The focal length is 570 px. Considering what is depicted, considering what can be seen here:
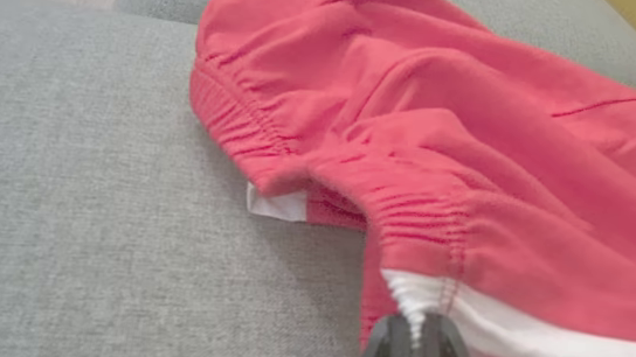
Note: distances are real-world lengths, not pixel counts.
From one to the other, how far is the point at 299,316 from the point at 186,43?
0.182 m

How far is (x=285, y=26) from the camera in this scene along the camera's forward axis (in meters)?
0.218

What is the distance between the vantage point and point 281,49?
0.211m

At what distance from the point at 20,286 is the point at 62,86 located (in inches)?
4.14

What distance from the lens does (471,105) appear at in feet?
0.592

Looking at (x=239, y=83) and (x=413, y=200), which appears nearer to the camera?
(x=413, y=200)

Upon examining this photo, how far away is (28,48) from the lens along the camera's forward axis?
25.9 centimetres

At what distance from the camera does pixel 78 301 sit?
150 mm

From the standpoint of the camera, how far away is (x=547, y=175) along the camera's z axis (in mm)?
176

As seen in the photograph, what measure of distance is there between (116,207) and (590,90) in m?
0.172

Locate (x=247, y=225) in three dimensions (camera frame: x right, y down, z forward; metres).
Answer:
(-0.021, 0.015, 0.183)

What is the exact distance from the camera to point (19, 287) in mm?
151

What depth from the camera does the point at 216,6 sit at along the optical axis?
232mm

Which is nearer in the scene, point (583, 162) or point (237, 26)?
point (583, 162)

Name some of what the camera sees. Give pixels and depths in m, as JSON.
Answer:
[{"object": "garment", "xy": [600, 281], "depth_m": 0.128}]

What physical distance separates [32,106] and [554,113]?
7.22 inches

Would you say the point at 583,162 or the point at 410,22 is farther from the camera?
the point at 410,22

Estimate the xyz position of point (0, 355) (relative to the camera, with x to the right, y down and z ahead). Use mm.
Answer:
(-71, 40, 135)
